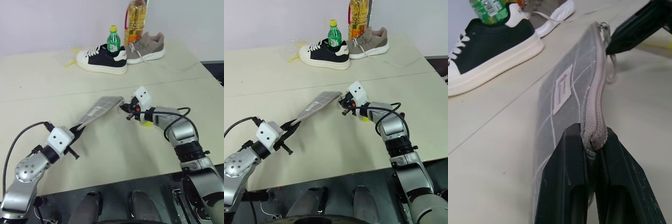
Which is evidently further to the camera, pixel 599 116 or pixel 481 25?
pixel 481 25

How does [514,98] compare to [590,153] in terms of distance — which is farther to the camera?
[514,98]

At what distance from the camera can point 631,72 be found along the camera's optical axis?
25.1 cm

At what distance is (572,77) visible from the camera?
15.2cm

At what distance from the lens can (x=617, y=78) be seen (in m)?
0.251

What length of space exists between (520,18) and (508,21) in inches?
1.04

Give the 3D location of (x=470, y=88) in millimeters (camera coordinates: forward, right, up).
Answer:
(393, -183, 48)

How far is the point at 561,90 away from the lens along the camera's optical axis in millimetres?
158

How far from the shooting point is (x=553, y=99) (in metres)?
0.168

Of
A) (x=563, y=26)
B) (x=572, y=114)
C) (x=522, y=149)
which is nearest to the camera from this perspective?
(x=572, y=114)

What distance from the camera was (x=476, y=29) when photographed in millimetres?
375

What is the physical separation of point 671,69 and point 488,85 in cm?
32.5

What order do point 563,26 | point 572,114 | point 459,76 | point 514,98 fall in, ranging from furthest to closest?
point 563,26
point 459,76
point 514,98
point 572,114

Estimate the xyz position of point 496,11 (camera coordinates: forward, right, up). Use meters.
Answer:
(0.370, -0.122, 0.196)

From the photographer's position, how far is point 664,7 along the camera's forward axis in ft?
0.609

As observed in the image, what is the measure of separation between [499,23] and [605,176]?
15.53 inches

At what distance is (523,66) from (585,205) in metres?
0.369

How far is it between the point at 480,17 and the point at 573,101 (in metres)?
0.348

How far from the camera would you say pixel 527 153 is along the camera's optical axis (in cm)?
20.4

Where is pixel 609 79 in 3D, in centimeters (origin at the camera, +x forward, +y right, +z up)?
(25.5, 6.8, 4.4)

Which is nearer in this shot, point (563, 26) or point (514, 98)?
point (514, 98)

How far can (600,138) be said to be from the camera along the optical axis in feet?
0.232

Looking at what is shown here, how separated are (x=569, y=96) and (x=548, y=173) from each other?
0.262 feet
